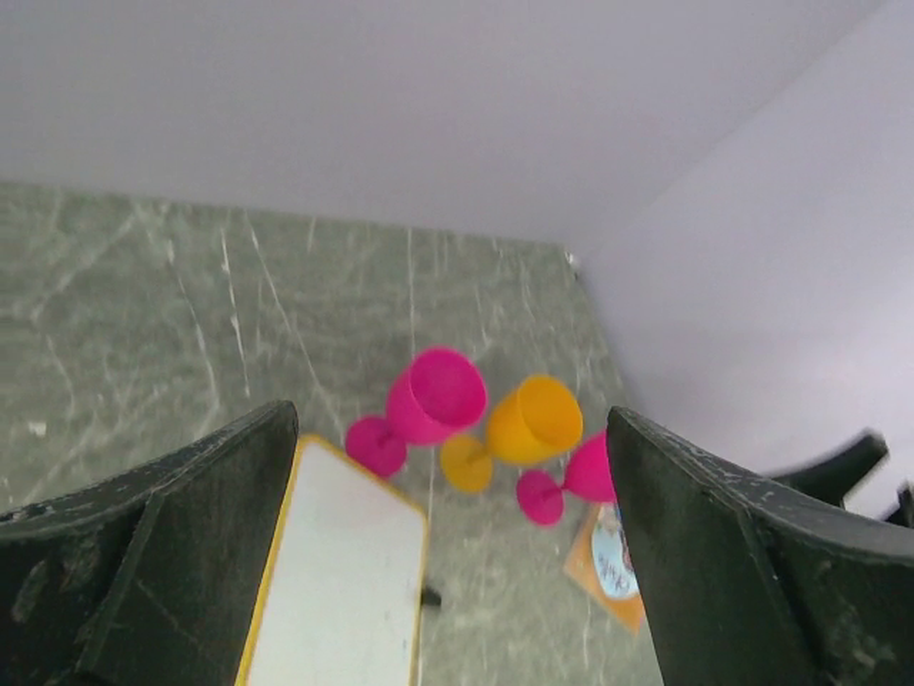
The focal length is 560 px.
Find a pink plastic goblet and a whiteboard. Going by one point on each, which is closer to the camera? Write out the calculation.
Pink plastic goblet: pixel (439, 396), depth ≈ 57.3 cm
Whiteboard: pixel (334, 622), depth ≈ 43.6 cm
Comparison: 43.6 < 57.3
Closer: whiteboard
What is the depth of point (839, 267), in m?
0.70
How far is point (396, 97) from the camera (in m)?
0.60
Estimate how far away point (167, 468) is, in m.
0.10
